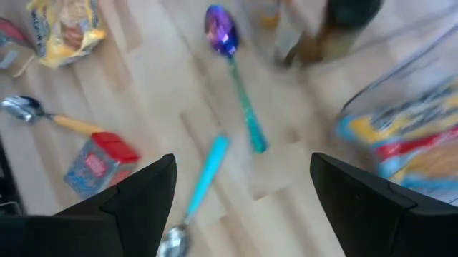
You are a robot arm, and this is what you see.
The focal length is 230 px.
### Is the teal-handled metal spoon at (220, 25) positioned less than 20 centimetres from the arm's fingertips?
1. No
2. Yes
1.

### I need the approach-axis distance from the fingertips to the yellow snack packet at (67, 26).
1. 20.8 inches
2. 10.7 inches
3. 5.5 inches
2.

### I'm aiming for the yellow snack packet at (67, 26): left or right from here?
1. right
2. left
2.

